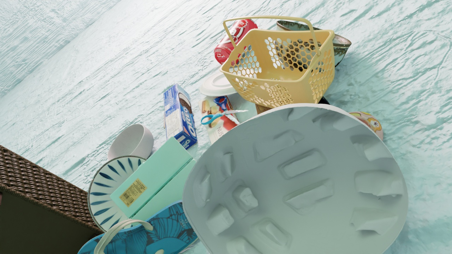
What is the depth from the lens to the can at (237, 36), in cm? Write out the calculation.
Edge pixels: (251, 19), (215, 57)
Real span across the line of sight ≈ 15.0 cm
Span in pixels = sqrt((251 - 215)^2 + (57 - 19)^2) = 52 px
Focal length ≈ 320 px
Depth = focal length * real span / span in pixels = 320 * 15.0 / 52 = 92.3 cm
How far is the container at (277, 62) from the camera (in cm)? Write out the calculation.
Edge pixels: (222, 65), (335, 65)
Real span across the line of sight ≈ 20.1 cm
Span in pixels = 335 - 222 = 113 px
Depth = focal length * real span / span in pixels = 320 * 20.1 / 113 = 56.9 cm
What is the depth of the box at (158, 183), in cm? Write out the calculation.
Edge pixels: (124, 214), (190, 154)
Real span across the line of sight ≈ 18.7 cm
Span in pixels = sqrt((190 - 124)^2 + (214 - 154)^2) = 89 px
Depth = focal length * real span / span in pixels = 320 * 18.7 / 89 = 67.2 cm
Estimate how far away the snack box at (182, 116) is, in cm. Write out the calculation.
Edge pixels: (174, 84), (186, 149)
Real span across the line of sight ≈ 17.8 cm
Span in pixels = sqrt((186 - 174)^2 + (149 - 84)^2) = 66 px
Depth = focal length * real span / span in pixels = 320 * 17.8 / 66 = 86.3 cm
